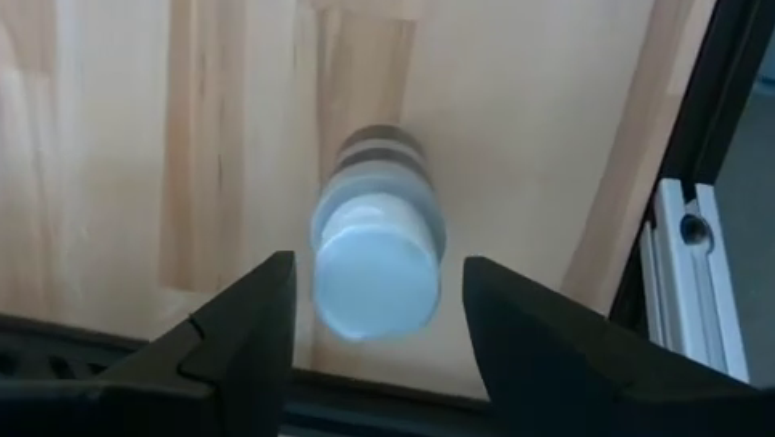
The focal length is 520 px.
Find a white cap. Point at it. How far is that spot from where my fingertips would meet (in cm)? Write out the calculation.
Where the fingertips would meet: pixel (381, 275), depth ≈ 11.0 cm
White cap: pixel (377, 259), depth ≈ 10.5 cm
Ahead = object depth − fingertip depth = 10.5 − 11.0 = -0.5 cm
Right of the fingertips ≈ -0.1 cm
Down from the fingertips ≈ -0.4 cm
Total distance = √(ahead² + right² + down²) = √((-0.5)² + (-0.1)² + (-0.4)²) = 0.6 cm
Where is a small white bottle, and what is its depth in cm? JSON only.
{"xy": [377, 222], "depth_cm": 10.7}
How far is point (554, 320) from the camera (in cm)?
7.5
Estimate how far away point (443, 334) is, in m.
0.216
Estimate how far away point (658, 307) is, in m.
0.180
